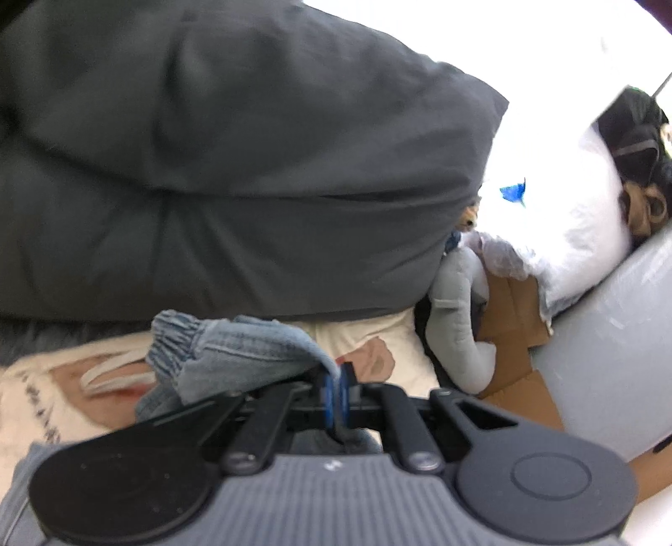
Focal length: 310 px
**Which has the lower depth value, the dark grey duvet near (210, 168) or the white pillow near (567, 219)?
[A] the dark grey duvet
[B] the white pillow**
[A]

**Is pixel (492, 107) in excess of 80 cm from the lens?
[A] Yes
[B] No**
[B]

**farther from camera: pixel (469, 264) than pixel (92, 409)?
[A] Yes
[B] No**
[A]

**In the actual world, the dark grey duvet near (210, 168) is how far from the white pillow near (567, 219)?
[A] 146.4 cm
[B] 318.7 cm
[C] 693.8 cm
[D] 67.3 cm**
[D]

**Estimate the camera's range to pixel (131, 158).
[A] 40.1 cm
[B] 19.0 cm**
[B]

